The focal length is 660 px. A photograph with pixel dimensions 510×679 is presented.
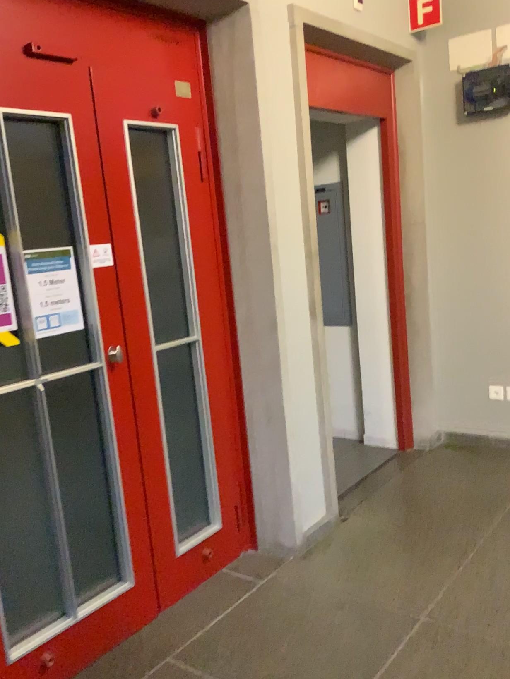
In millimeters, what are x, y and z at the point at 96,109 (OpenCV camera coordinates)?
(-571, -826, 2352)

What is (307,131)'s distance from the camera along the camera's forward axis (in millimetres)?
4085

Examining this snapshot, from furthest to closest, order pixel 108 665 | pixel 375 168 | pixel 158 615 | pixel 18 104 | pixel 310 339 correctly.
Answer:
pixel 375 168, pixel 310 339, pixel 158 615, pixel 108 665, pixel 18 104

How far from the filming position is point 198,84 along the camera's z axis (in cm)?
277

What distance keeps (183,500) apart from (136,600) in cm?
48

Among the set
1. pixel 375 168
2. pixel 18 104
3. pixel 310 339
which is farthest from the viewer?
pixel 375 168

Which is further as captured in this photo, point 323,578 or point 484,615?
point 323,578

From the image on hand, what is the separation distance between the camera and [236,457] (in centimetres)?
300

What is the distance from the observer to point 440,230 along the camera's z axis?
4.22 m

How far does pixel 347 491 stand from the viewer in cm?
375

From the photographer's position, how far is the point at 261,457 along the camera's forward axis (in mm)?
3008

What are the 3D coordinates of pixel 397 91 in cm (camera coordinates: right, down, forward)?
(85, -148, 394)

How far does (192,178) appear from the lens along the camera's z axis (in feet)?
9.15

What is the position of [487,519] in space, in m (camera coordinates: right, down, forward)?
(1.14, 0.89, 3.25)

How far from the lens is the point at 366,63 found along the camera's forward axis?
3586 mm

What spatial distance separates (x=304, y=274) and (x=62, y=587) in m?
1.69

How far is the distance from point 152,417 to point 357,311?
2200mm

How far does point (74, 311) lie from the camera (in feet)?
7.66

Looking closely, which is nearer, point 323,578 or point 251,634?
point 251,634

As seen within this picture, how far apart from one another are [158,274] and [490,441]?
246cm

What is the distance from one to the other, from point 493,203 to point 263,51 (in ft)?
6.19

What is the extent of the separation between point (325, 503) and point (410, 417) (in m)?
1.30

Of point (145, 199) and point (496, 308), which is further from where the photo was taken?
point (496, 308)
